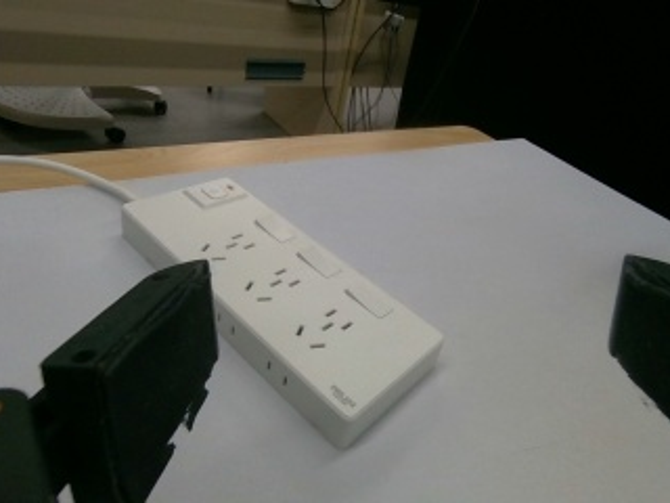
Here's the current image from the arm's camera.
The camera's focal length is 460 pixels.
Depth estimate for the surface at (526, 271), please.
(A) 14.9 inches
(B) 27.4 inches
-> A
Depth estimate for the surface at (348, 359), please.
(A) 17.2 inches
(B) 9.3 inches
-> B
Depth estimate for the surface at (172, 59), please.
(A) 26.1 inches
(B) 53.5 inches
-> B
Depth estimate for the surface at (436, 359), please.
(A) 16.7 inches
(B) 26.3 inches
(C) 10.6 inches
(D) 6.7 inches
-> C
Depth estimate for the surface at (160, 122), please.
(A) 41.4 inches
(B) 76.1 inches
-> B
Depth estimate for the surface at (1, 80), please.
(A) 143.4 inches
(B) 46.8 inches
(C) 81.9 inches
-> B
